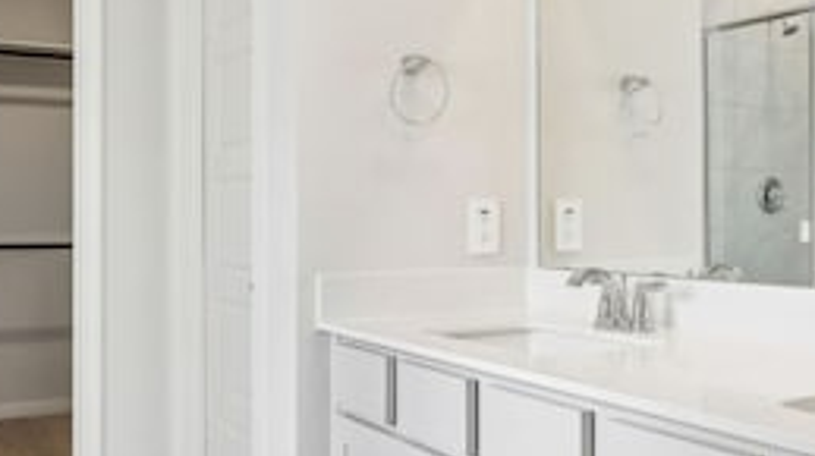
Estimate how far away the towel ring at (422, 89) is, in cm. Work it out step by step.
Opposite edges: (419, 52), (419, 126)
Actual span ≈ 17.5 cm
Span in pixels = 126 − 52 = 74 px
Focal length ≈ 1010 px
Depth = focal length × actual span ÷ span in pixels = 1010 × 17.5 ÷ 74 = 238.9 cm
